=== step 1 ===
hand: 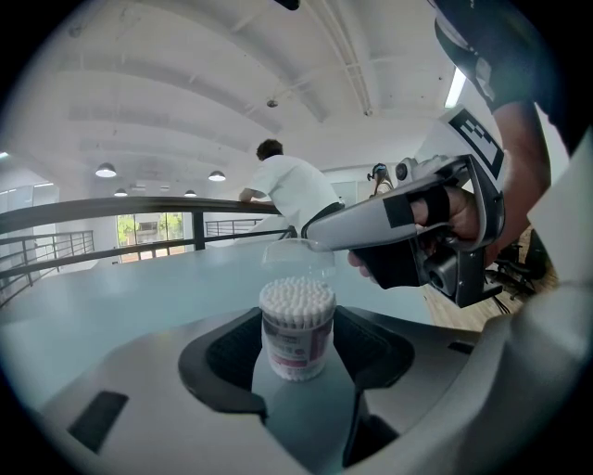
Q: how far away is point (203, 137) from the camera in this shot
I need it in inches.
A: Around 131.0 inches
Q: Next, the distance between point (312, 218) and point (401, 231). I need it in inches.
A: Around 31.8 inches
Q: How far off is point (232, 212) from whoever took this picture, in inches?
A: Around 35.3 inches
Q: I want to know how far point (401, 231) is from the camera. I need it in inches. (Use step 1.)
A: Around 2.9 inches
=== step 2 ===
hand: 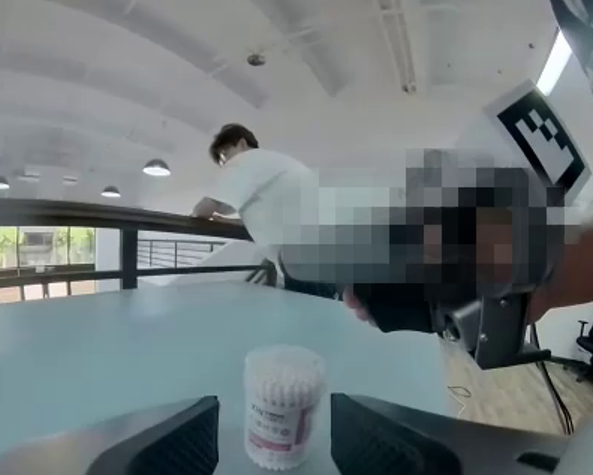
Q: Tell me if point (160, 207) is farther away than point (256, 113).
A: Yep
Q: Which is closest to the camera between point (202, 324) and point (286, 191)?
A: Point (202, 324)
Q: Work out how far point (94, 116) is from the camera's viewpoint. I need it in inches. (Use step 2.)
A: Around 135.8 inches
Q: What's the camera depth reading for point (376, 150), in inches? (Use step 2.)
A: Around 131.4 inches
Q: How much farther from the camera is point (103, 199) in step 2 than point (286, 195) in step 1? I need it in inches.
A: 175.2 inches
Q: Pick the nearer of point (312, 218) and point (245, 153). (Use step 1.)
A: Point (312, 218)
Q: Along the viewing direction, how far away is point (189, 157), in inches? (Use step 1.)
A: Around 157.0 inches
